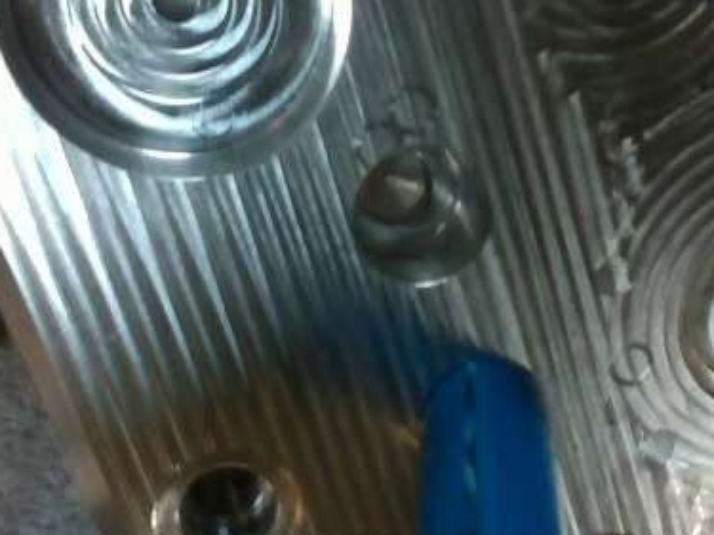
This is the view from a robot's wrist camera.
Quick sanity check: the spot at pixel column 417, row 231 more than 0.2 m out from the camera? no
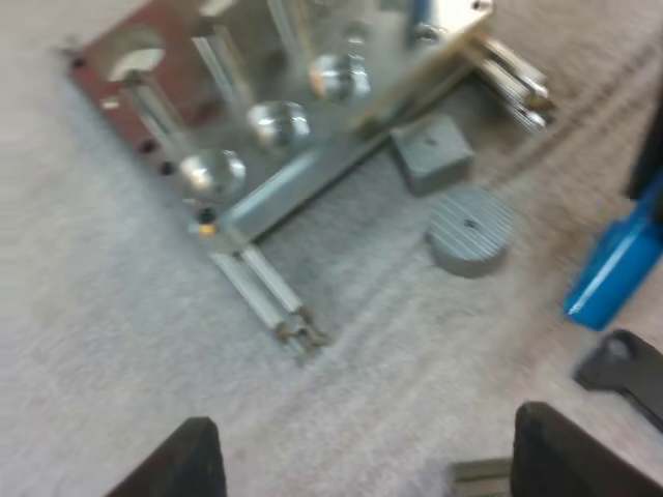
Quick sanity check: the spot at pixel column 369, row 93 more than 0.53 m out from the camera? no
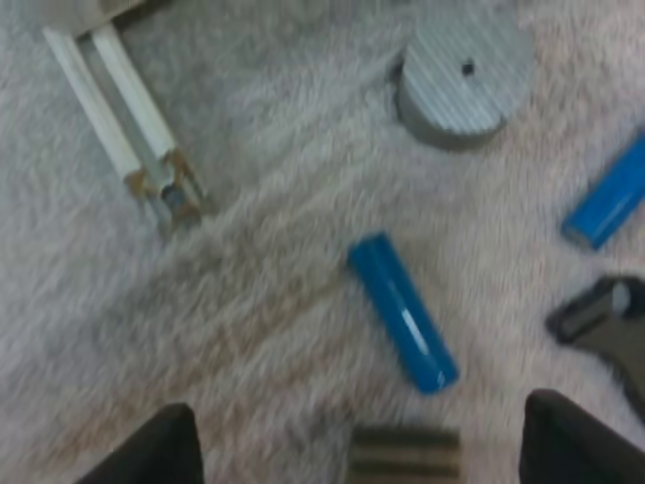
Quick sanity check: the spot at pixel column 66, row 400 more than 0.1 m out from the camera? yes
